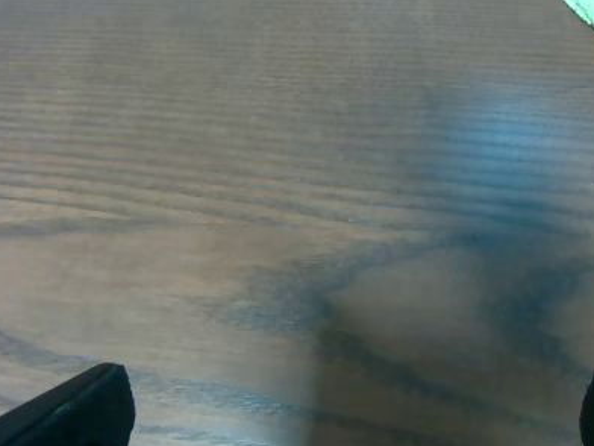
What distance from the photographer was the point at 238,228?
0.22m

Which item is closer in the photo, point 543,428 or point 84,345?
point 543,428

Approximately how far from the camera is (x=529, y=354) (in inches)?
7.01

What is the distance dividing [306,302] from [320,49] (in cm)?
13.4

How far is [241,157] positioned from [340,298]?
0.08 metres

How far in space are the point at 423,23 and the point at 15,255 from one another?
22.7 centimetres

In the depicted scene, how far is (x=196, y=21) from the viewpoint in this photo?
10.95 inches

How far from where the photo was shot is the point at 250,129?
24.2 centimetres

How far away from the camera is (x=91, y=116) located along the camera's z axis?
0.862ft

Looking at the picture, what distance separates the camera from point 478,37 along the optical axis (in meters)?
0.24

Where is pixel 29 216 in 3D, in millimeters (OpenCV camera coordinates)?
(-124, -3, 244)

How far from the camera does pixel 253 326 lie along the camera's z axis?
0.20m

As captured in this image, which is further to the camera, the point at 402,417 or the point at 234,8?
the point at 234,8

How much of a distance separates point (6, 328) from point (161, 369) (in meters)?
0.07

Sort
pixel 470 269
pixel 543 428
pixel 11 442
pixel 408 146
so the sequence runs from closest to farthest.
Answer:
pixel 11 442 < pixel 543 428 < pixel 470 269 < pixel 408 146

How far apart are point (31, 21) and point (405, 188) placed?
0.24 m

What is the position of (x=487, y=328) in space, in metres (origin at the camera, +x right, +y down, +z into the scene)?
(0.074, 0.041, 0.185)

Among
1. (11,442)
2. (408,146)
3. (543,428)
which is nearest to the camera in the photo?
(11,442)

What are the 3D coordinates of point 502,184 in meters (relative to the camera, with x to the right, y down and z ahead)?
(0.090, -0.017, 0.207)

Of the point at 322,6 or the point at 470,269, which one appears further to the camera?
the point at 322,6

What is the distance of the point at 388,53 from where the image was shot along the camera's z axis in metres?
0.25

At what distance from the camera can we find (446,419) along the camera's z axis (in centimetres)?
17.5

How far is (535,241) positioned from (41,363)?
20.9 cm
